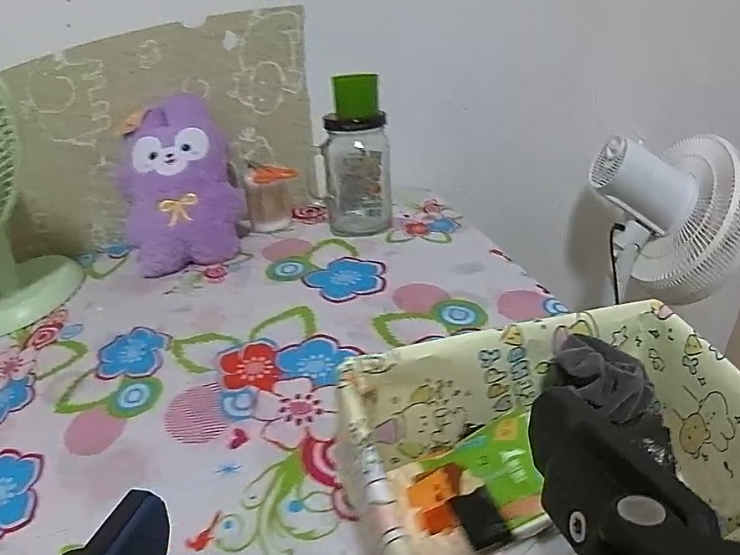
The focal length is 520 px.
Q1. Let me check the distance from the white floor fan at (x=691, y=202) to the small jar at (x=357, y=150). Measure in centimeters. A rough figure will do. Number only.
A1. 50

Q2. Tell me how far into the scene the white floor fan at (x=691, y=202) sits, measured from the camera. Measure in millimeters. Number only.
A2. 643

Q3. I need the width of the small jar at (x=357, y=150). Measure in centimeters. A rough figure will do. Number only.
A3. 7

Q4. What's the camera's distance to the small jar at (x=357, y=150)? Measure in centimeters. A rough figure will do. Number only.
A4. 54

